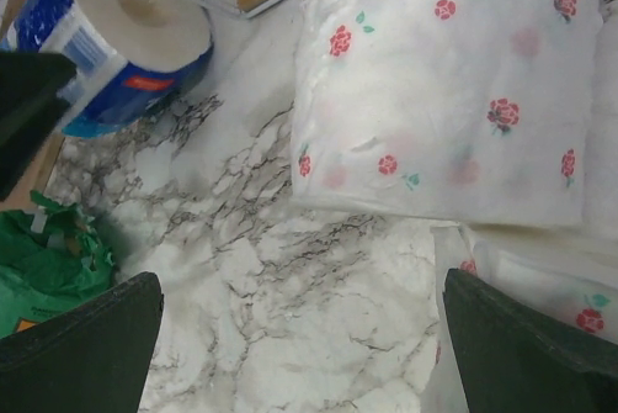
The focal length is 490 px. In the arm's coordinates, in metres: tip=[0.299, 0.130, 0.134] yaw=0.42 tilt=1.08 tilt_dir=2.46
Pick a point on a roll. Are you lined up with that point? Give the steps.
Roll: pixel (138, 43)
Going straight down, the gripper lands at: (464, 263)
Offset right in the image ≈ -0.190 m
Offset up in the image ≈ 0.142 m
Image right, in the arm's axes = (cos(yaw), sin(yaw)) = (cos(0.42), sin(0.42)) = (0.913, 0.408)
Image up, in the arm's axes = (-sin(yaw), cos(yaw)) = (-0.408, 0.913)
Move = offset right · image right + offset up · image up = -0.190 · (0.913, 0.408) + 0.142 · (-0.408, 0.913) = (-0.231, 0.052) m
Target = tip + move = (0.299, 0.130) + (-0.231, 0.052) = (0.068, 0.182) m
Length of the move = √((-0.231)² + 0.052²) = 0.237 m
Lined up (within 0.02 m)? 0.237 ≥ 0.02, so no
